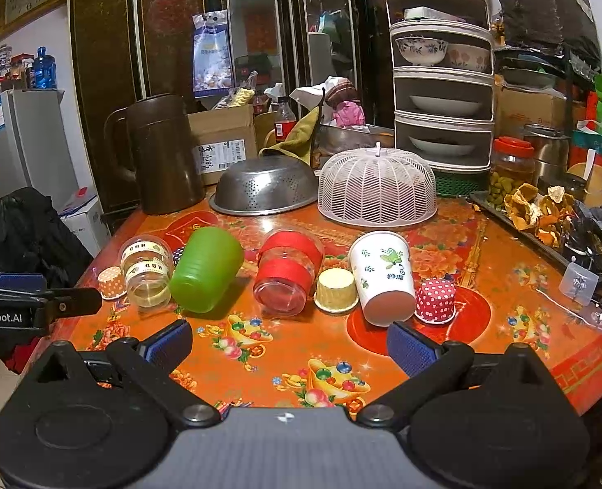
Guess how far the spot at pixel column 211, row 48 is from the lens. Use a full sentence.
The camera's distance to the spot at pixel column 211, row 48 comes out to 91.8 cm.

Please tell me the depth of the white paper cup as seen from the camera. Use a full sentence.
From the viewpoint of this photo, the white paper cup is 26.0 cm away.

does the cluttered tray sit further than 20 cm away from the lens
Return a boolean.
True

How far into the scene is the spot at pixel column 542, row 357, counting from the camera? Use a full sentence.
From where the picture was taken, the spot at pixel column 542, row 357 is about 21.0 cm away.

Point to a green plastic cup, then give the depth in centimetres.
column 206, row 270, 29.6 cm

